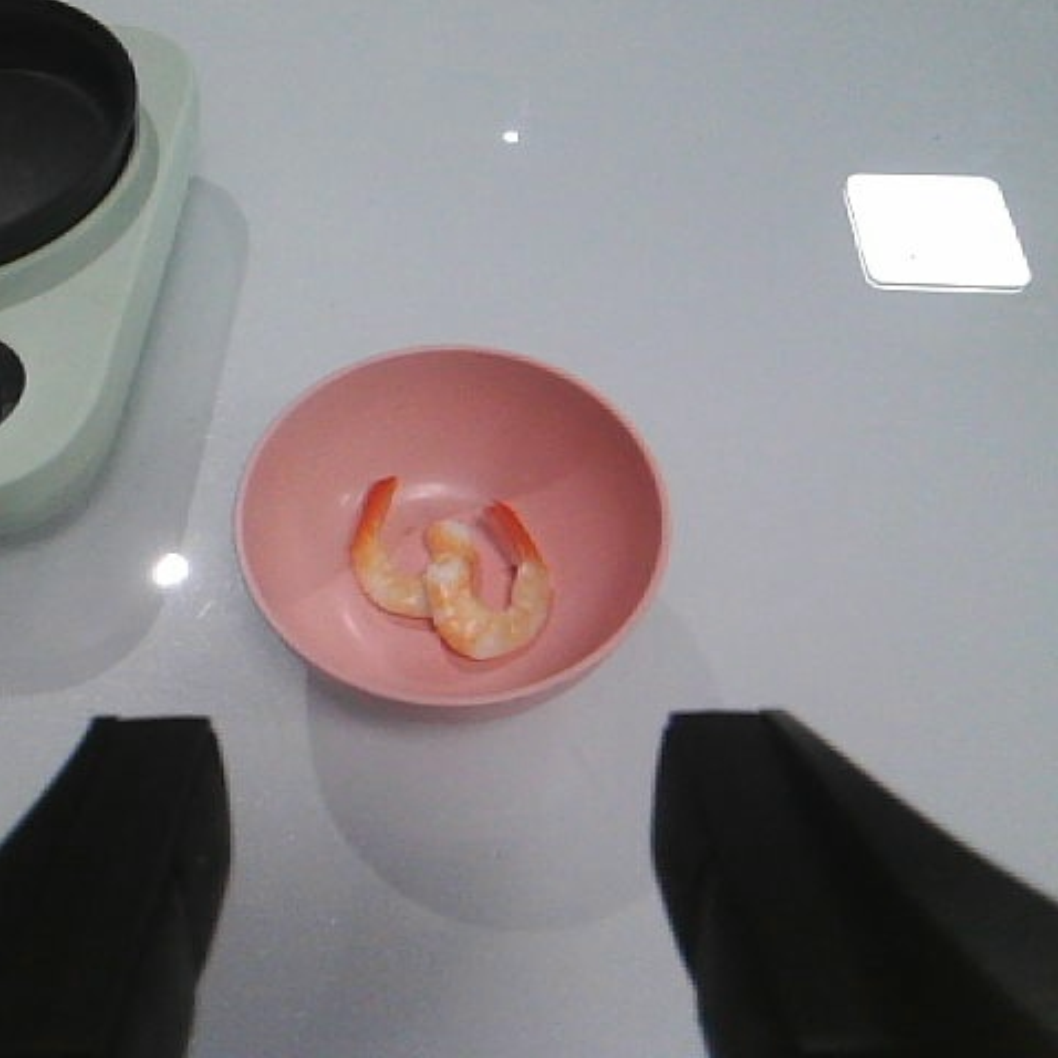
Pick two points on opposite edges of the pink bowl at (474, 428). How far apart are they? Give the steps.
Real size ≈ 13.3 cm
Opposite edges: (235, 526), (669, 526)
Apparent size = 669 - 235 = 434 px
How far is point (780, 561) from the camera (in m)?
0.395
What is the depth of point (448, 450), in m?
0.394
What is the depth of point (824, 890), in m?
0.085
